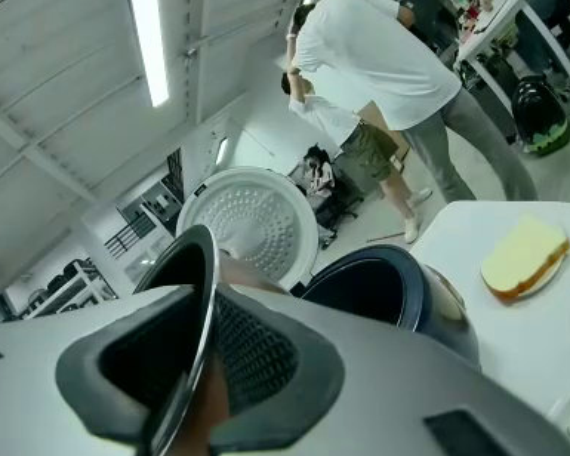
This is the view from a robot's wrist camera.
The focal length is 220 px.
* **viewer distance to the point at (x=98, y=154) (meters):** 1.958
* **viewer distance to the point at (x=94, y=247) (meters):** 2.296
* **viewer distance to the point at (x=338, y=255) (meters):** 2.681
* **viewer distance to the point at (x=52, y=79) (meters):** 0.806
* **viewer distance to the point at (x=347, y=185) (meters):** 3.299
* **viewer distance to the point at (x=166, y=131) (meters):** 2.871
